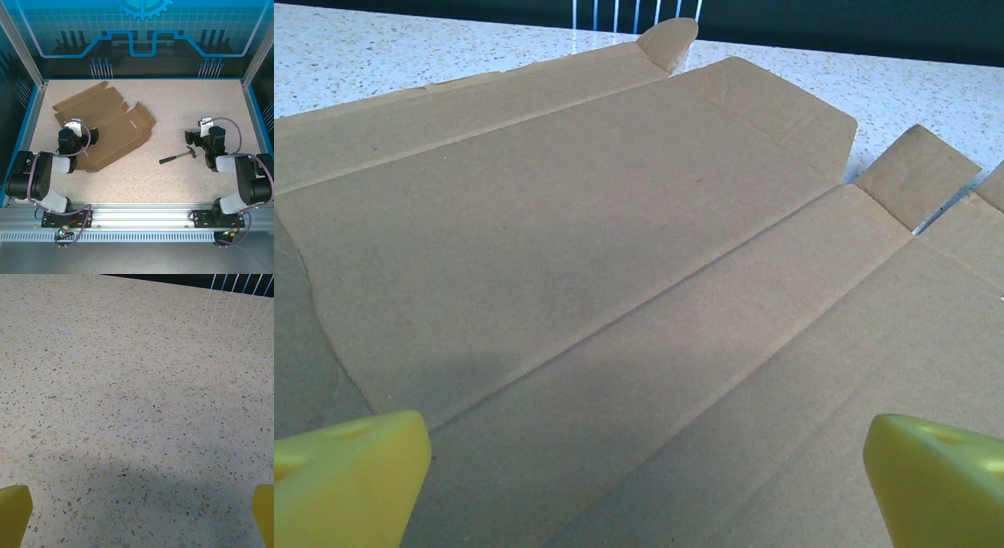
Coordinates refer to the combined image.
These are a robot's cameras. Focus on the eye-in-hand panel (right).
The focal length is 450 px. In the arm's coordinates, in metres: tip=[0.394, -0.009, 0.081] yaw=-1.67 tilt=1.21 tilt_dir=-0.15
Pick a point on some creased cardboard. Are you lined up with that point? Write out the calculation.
Creased cardboard: at (616, 262)
Spot straight below the gripper: (617, 519)
Error right in the image ≈ -0.006 m
Error up in the image ≈ 0.111 m
Image right, in the arm's axes = (cos(yaw), sin(yaw)) = (cos(-1.67), sin(-1.67)) = (-0.099, -0.995)
Image up, in the arm's axes = (-sin(yaw), cos(yaw)) = (0.995, -0.099)
Move = error right × image right + error up × image up = -0.006 × (-0.099, -0.995) + 0.111 × (0.995, -0.099) = (0.111, -0.005) m
Target = tip + move = (0.394, -0.009) + (0.111, -0.005) = (0.505, -0.014) m
Length of the move = √(0.111² + (-0.005)²) = 0.111 m
Lined up (within 0.02 m)? 0.111 ≥ 0.02, so no
